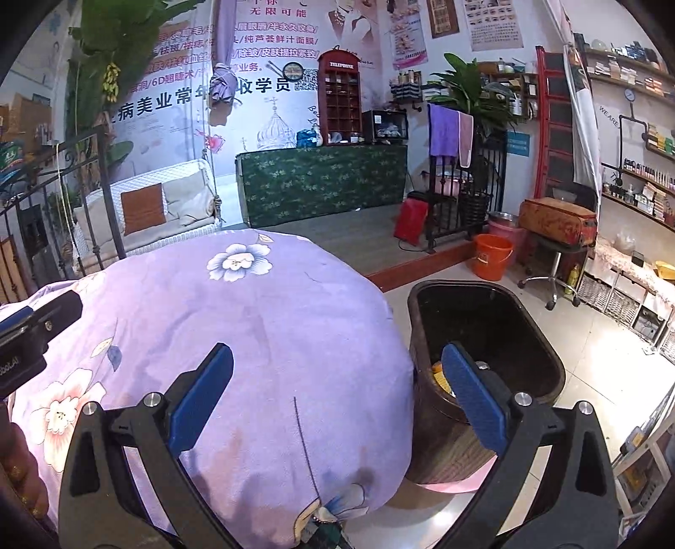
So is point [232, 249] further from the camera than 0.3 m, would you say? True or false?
true
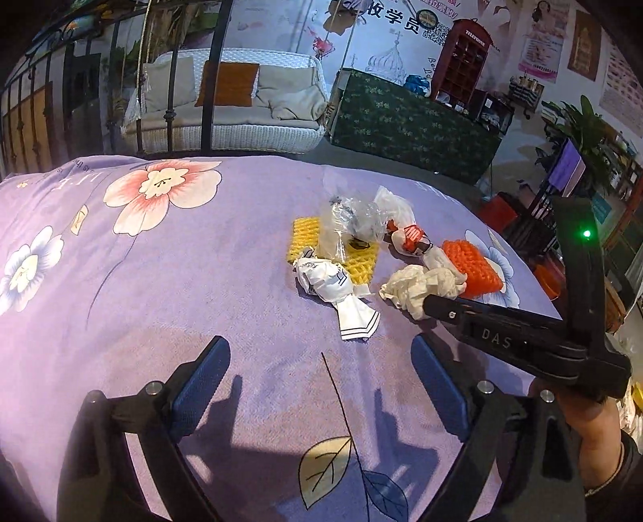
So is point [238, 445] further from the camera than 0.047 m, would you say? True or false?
true
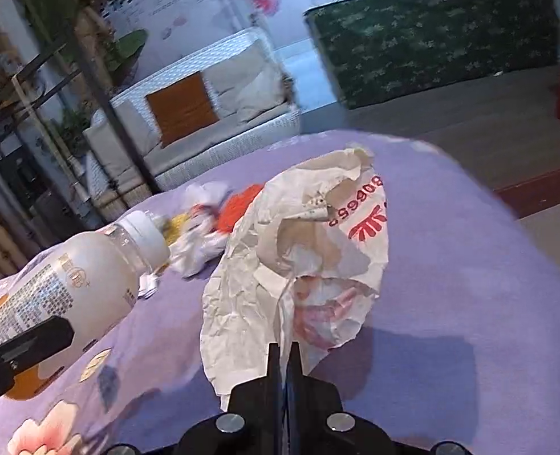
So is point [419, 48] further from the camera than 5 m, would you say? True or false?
false
